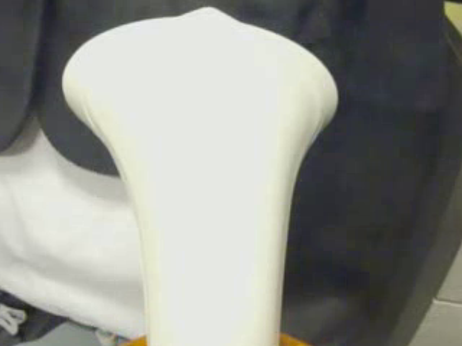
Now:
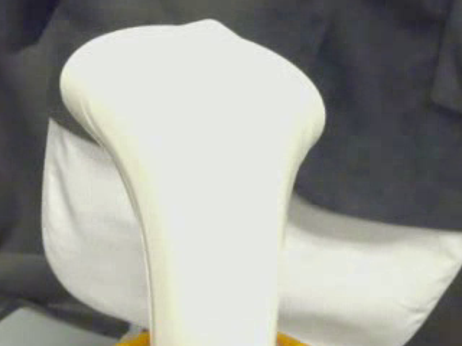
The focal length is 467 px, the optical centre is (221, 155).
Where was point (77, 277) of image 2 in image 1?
out of view
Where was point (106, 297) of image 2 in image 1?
out of view
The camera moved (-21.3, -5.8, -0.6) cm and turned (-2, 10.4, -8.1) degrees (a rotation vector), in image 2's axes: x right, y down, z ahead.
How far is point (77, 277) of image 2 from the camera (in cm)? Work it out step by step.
In image 1: out of view, so can't triangulate
Estimated depth: about 36.9 cm
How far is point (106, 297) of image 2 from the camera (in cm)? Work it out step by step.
In image 1: out of view, so can't triangulate
Estimated depth: about 36.7 cm
